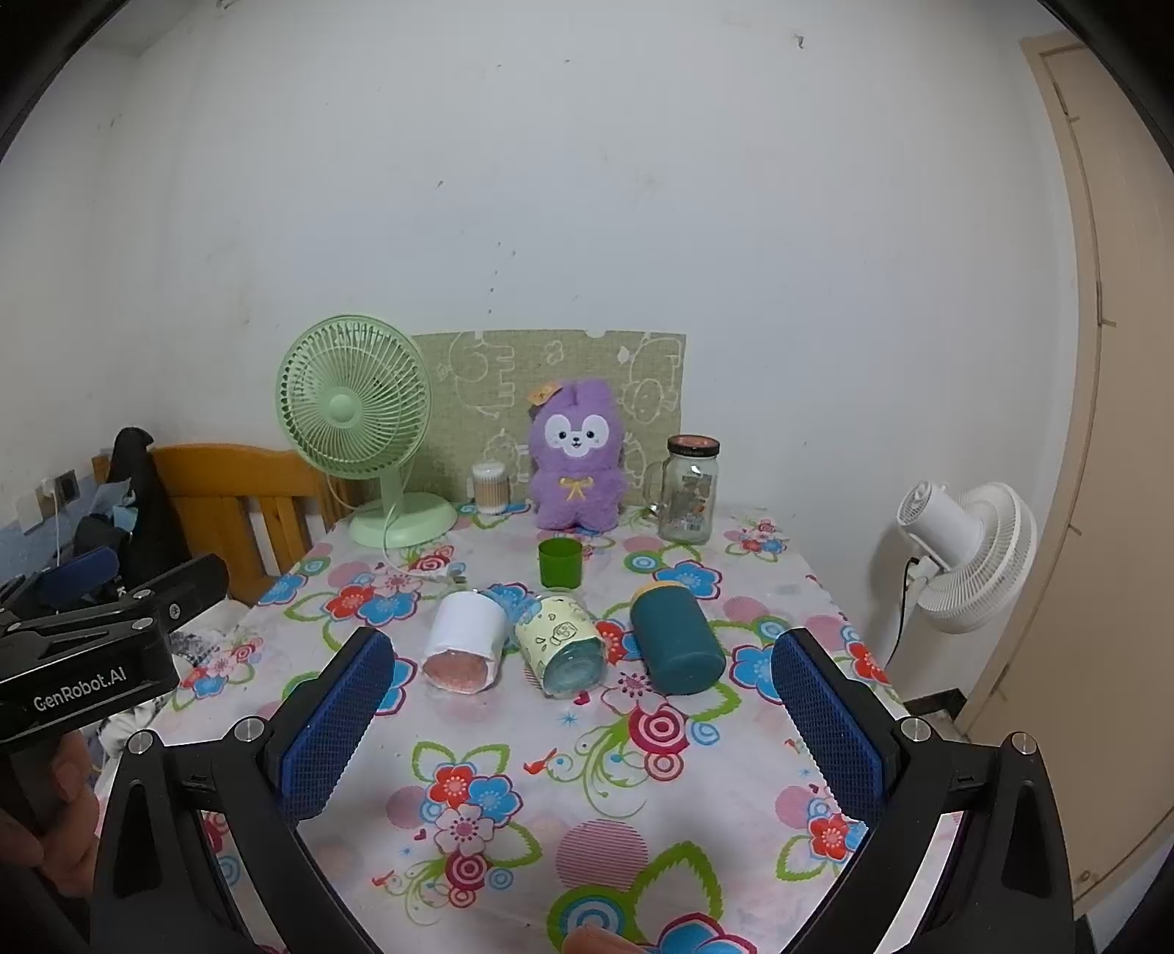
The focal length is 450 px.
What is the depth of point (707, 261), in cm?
61.0
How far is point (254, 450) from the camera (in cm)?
68.9
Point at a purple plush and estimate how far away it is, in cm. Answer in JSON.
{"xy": [577, 432], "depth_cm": 63.9}
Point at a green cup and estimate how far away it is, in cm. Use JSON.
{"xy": [560, 555], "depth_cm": 53.9}
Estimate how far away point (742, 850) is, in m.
0.217
